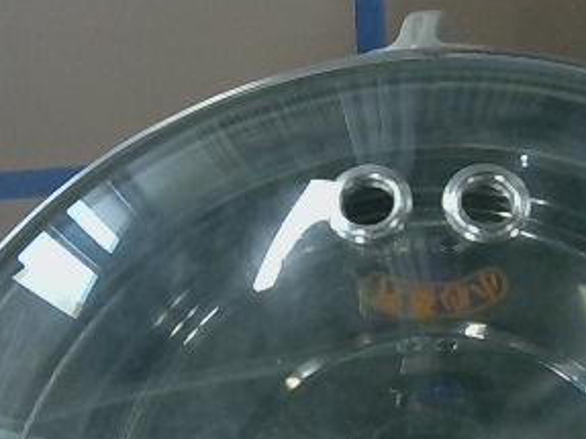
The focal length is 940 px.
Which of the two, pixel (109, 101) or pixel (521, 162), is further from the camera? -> pixel (109, 101)
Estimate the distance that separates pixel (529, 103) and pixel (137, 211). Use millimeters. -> 84 mm
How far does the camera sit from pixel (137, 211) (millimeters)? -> 202 mm
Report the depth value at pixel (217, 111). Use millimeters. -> 194 mm
